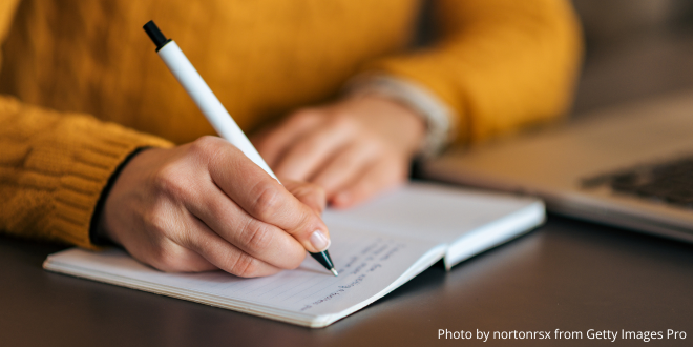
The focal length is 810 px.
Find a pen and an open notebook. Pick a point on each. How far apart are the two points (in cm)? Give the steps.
Pen: pixel (213, 107), depth ≈ 37.0 cm
Open notebook: pixel (354, 254), depth ≈ 38.9 cm
Difference across the image ≈ 9.4 cm
Depth difference = 38.9 - 37.0 = 1.9 cm
Total distance = √(difference across the image² + depth difference²) = √(9.4² + 1.9²) = 9.6 cm
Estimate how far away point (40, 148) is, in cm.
41.3
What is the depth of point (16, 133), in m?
0.426
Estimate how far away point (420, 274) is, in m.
0.382
